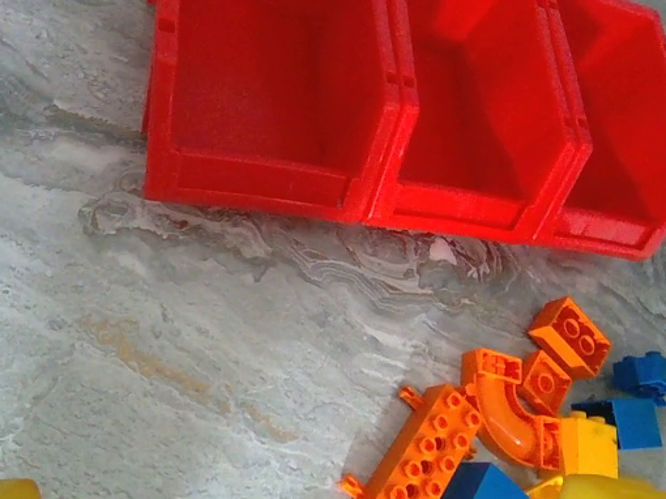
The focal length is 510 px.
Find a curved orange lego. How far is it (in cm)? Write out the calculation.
Location: (520, 436)
Edges: (496, 351), (530, 465)
Span in pixels = √((530 − 496)² + (465 − 351)²) = 119 px
Actual span ≈ 7.2 cm
Depth = focal length × actual span / span in pixels = 510 × 7.2 / 119 = 30.9 cm
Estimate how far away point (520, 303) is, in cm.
35.9
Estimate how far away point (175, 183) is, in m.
0.248
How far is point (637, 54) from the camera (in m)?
0.383
